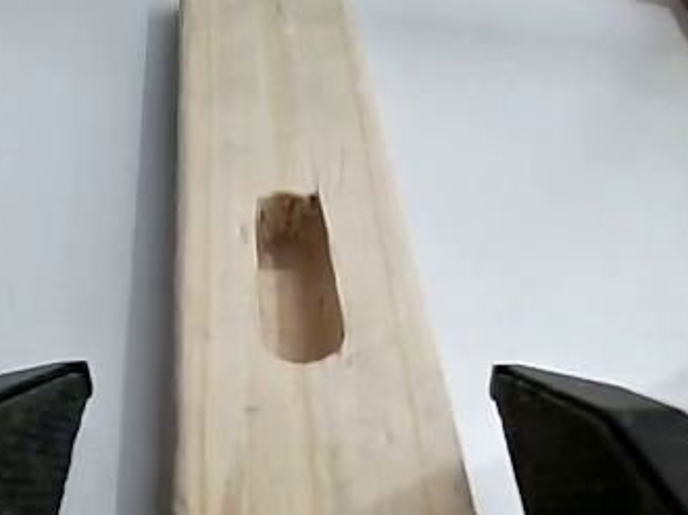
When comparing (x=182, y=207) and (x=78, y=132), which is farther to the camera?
(x=78, y=132)

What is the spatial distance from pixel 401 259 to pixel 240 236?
0.028 meters

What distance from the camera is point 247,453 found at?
3.33 inches

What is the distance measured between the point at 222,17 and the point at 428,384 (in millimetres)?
101

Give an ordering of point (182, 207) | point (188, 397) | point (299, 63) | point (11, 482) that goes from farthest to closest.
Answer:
point (299, 63) > point (182, 207) > point (188, 397) > point (11, 482)

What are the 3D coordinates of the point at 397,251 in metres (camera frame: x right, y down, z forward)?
(0.009, -0.001, 0.112)

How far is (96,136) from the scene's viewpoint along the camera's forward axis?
0.490 feet

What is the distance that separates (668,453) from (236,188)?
81mm

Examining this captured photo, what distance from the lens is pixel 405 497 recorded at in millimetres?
84

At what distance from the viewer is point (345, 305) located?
103 millimetres

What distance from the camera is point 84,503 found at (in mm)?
96

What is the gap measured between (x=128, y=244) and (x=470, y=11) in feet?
0.456

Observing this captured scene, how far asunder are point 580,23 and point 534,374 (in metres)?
0.168

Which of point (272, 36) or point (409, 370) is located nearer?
point (409, 370)

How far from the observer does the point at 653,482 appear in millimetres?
61

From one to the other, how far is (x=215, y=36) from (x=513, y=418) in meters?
0.105

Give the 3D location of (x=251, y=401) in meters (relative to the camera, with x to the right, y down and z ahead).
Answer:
(-0.014, 0.021, 0.090)

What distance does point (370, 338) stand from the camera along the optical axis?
0.100 meters

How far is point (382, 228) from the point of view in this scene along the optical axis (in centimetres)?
11.6

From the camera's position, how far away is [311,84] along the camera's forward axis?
140 mm

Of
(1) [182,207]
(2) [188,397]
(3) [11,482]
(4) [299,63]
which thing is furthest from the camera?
(4) [299,63]

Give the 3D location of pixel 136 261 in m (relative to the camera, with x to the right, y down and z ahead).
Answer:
(-0.043, 0.001, 0.129)
